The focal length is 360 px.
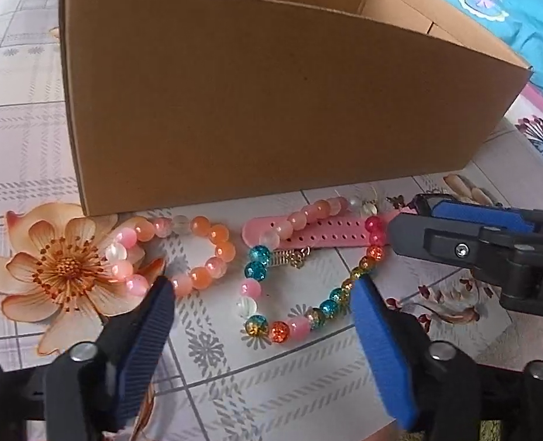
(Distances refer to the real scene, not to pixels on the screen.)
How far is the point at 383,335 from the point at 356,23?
0.113 metres

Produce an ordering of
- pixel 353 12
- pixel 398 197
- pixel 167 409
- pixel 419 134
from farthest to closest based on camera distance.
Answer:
pixel 353 12
pixel 398 197
pixel 419 134
pixel 167 409

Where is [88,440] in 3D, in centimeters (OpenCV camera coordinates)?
(-3.2, 4.0, 5.0)

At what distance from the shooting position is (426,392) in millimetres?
67

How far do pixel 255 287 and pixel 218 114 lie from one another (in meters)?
0.078

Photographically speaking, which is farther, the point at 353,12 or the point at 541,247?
the point at 353,12

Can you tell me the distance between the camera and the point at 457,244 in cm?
12.8

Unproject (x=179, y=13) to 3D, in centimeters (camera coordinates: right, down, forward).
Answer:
(-2.9, -6.6, 9.8)

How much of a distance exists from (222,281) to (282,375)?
52mm

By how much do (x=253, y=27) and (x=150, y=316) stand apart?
10.0 cm

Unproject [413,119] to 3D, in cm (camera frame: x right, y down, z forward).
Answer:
(8.4, -5.9, 19.5)

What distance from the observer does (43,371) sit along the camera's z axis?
0.070 m

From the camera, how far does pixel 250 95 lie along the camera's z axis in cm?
13.9

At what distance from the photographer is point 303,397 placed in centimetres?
14.2

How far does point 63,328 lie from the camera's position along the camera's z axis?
0.415 feet

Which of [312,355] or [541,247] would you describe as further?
[312,355]

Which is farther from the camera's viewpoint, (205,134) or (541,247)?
(205,134)

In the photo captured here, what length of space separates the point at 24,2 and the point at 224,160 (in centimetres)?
37.0

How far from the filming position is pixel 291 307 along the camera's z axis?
0.168 metres

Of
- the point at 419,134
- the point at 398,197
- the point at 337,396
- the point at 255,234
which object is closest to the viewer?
the point at 337,396

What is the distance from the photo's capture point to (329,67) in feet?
0.458

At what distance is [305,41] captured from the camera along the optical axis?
0.124m

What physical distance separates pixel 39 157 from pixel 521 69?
0.322 meters
